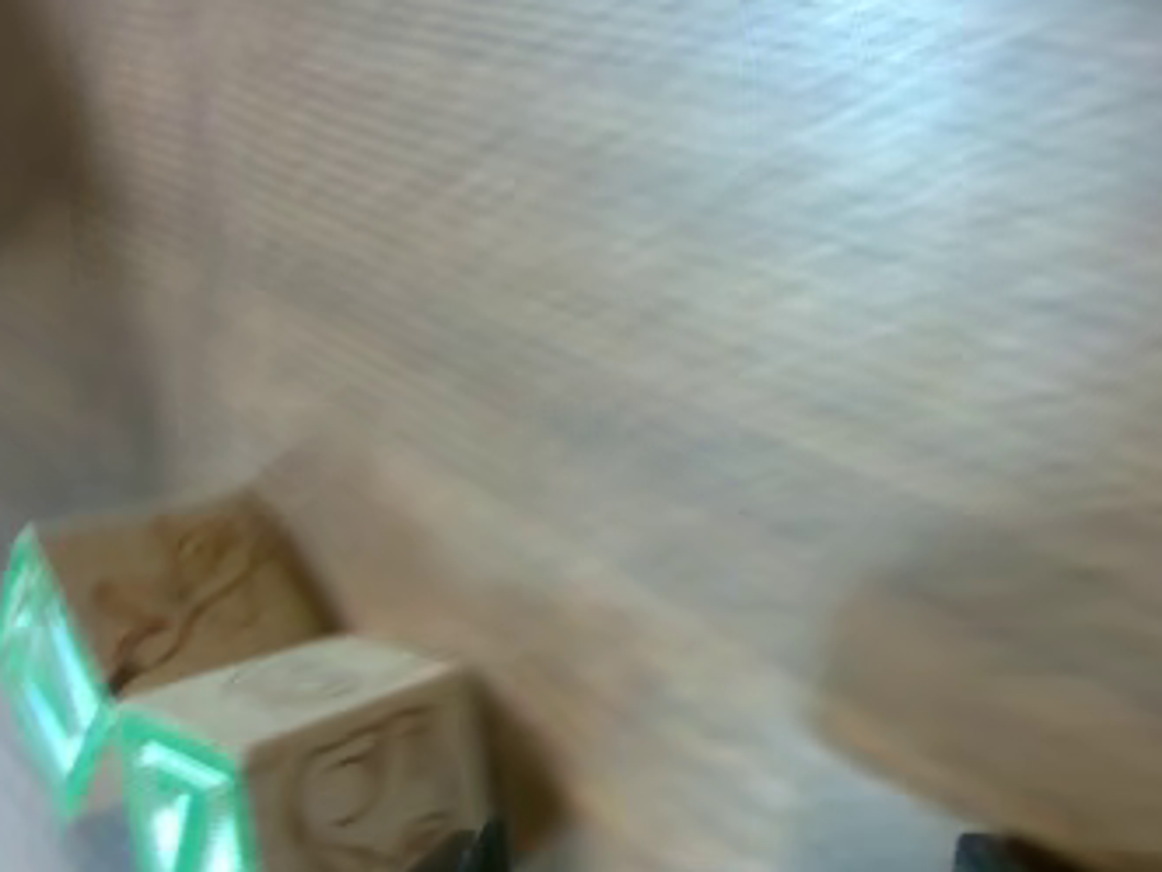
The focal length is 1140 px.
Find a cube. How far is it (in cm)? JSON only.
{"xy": [299, 754], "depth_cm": 11.7}
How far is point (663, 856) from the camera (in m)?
0.120
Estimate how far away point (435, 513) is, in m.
0.134
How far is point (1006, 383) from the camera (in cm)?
8.7
